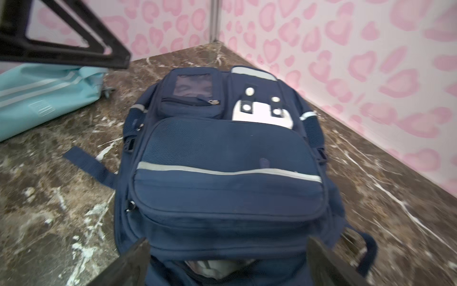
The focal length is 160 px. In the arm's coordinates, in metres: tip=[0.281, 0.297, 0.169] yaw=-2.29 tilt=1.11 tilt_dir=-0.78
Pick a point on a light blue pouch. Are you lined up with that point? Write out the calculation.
Light blue pouch: at (43, 91)
Going straight down, the gripper lands at: (216, 249)
Offset right in the picture ≈ -0.337 m
Offset up in the picture ≈ 0.247 m
Picture right, in the arm's axes = (cos(yaw), sin(yaw)) = (cos(-2.29), sin(-2.29)) = (-0.659, -0.752)
Picture up, in the arm's axes = (-sin(yaw), cos(yaw)) = (0.752, -0.659)
Move = offset right · picture right + offset up · picture up = -0.337 · (-0.659, -0.752) + 0.247 · (0.752, -0.659) = (0.408, 0.091) m
Target = tip + move = (0.281, 0.297) + (0.408, 0.091) = (0.689, 0.388) m
Distance to move = √(0.408² + 0.091²) = 0.418 m
Lined up (within 0.02 m)? 0.418 ≥ 0.02, so no
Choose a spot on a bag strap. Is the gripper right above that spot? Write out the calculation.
Bag strap: at (75, 155)
Going straight down, the gripper lands at: (216, 249)
Offset right in the picture ≈ -0.256 m
Offset up in the picture ≈ 0.145 m
Picture right, in the arm's axes = (cos(yaw), sin(yaw)) = (cos(-2.29), sin(-2.29)) = (-0.659, -0.752)
Picture up, in the arm's axes = (-sin(yaw), cos(yaw)) = (0.752, -0.659)
Move = offset right · picture right + offset up · picture up = -0.256 · (-0.659, -0.752) + 0.145 · (0.752, -0.659) = (0.278, 0.097) m
Target = tip + move = (0.281, 0.297) + (0.278, 0.097) = (0.559, 0.394) m
Distance to move = √(0.278² + 0.097²) = 0.294 m
Lined up (within 0.02 m)? 0.294 ≥ 0.02, so no
